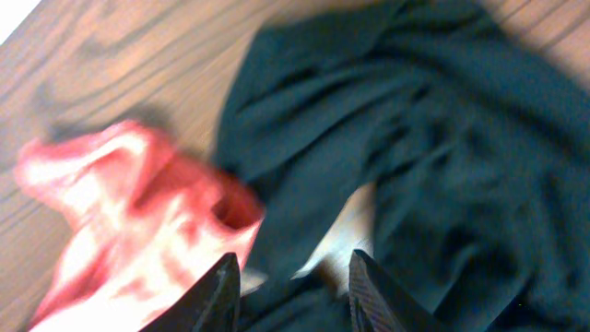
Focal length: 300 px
Q: Determine the vertical component, in the gripper camera image, of the navy garment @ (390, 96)'s offset from the gripper's pointing line.
A) 2.7 cm down
B) 2.7 cm up
A: B
Q: So is the navy garment left of the fingers, or right of them?
A) right
B) left
A: A
Q: How far ahead of your fingertips is the navy garment, counting only the way the gripper faces?
A) 6.6 cm
B) 3.0 cm
C) 14.4 cm
D) 1.4 cm
A: C
